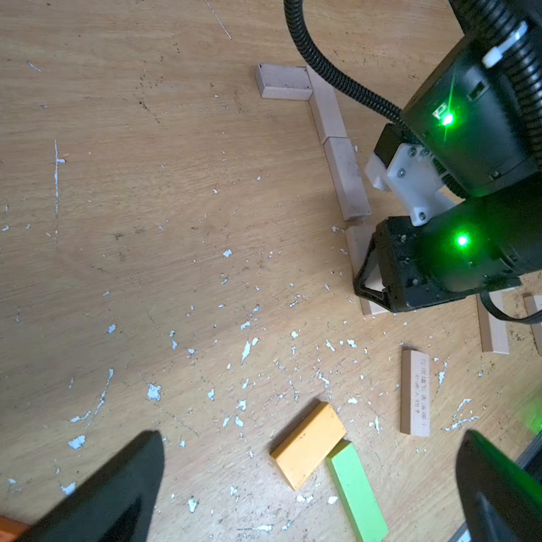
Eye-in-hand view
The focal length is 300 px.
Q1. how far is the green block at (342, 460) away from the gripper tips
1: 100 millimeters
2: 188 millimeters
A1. 2: 188 millimeters

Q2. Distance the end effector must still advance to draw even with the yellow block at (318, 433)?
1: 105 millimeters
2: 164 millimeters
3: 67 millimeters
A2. 1: 105 millimeters

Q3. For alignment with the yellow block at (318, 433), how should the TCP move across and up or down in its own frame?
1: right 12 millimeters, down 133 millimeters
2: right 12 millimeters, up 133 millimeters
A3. 1: right 12 millimeters, down 133 millimeters

